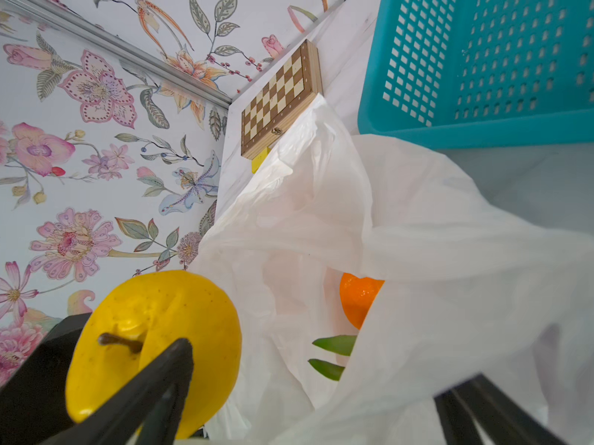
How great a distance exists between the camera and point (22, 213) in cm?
53.0

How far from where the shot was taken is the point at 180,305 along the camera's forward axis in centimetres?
12.2

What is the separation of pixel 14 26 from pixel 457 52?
84.8 cm

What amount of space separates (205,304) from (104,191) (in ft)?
2.149

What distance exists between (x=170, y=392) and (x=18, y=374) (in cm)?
13.4

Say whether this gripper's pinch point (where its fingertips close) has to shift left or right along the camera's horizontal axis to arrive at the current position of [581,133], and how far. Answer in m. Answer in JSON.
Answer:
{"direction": "right", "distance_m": 0.146}

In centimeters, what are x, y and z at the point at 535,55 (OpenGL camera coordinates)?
(22.3, 14.6, -21.7)

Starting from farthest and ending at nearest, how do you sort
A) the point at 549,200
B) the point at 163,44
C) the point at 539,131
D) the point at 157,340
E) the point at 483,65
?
the point at 163,44 > the point at 483,65 > the point at 549,200 > the point at 539,131 > the point at 157,340

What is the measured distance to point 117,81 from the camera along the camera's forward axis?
645 mm

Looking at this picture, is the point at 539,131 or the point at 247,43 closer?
the point at 539,131

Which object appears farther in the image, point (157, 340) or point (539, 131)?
point (539, 131)

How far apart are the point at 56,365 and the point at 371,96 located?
30.1cm

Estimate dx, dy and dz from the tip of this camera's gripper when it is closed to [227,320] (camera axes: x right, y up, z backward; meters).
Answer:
(-0.038, -0.001, -0.036)

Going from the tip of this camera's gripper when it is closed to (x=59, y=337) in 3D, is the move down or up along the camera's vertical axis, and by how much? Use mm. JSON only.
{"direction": "down", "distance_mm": 21}

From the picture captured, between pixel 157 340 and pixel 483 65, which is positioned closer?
pixel 157 340

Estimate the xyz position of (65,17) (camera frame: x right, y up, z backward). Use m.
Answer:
(-0.524, 0.438, -0.564)

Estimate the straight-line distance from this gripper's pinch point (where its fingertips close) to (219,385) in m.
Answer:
0.053

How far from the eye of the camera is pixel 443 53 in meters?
0.267

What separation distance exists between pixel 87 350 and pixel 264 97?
1.754 ft

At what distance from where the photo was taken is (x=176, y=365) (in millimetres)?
89

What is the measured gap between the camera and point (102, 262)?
61.1cm

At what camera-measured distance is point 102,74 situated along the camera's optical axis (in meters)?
0.625

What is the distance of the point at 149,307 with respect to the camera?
11.9 centimetres

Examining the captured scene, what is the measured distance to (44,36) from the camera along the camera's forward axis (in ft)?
1.833

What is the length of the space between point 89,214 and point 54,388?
0.565 meters

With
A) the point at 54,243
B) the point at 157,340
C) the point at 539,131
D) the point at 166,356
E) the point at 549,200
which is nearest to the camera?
the point at 166,356

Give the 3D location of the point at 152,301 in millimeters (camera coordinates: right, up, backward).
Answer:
(-67, -34, -120)
